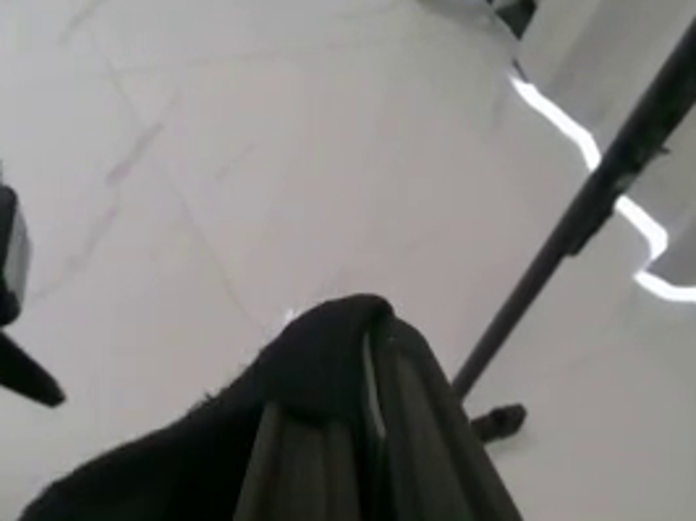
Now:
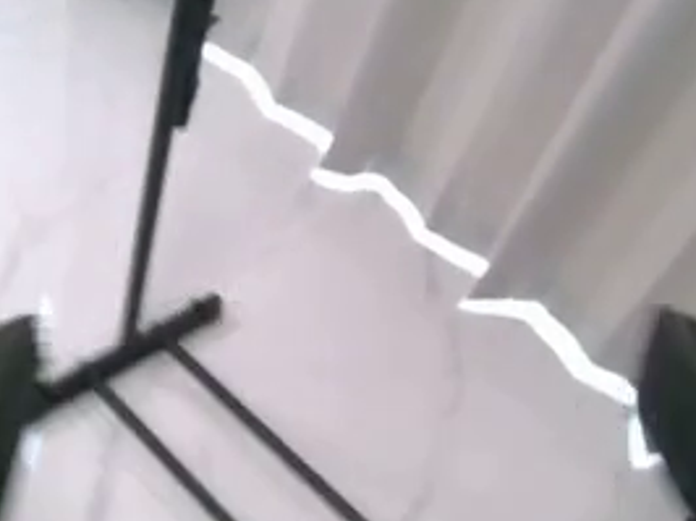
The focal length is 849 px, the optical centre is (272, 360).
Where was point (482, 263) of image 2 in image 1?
out of view
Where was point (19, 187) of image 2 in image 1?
[328, 232]
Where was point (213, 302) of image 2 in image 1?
[516, 414]
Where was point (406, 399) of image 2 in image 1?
out of view
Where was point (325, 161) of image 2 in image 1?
[656, 264]
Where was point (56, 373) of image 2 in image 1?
hidden
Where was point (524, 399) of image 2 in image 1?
out of view
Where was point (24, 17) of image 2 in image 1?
[363, 40]
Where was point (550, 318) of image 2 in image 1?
out of view
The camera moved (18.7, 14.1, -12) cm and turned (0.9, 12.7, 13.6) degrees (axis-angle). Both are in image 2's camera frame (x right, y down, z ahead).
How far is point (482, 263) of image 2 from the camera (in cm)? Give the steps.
Match in image 1: out of view, so can't triangulate
Depth ≈ 164.7 cm
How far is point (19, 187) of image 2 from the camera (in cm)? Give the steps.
Match in image 1: (328, 232)
Lens distortion: small
Corrected for the turn = (328, 232) rotated by (-0.9, -12.7, -13.6) degrees = (110, 257)
Disparity in x = 110 - 19 = 91 px
Pixels from centre = 110 - 272 = -162 px
Depth = (focal length · move right - pixels from centre · move ahead) / disparity = (849 · 18.7 - (-162) · (-12)) / 91 = (15876.3 - 1944) / 91 = 13932.3 / 91 = 153.1 cm
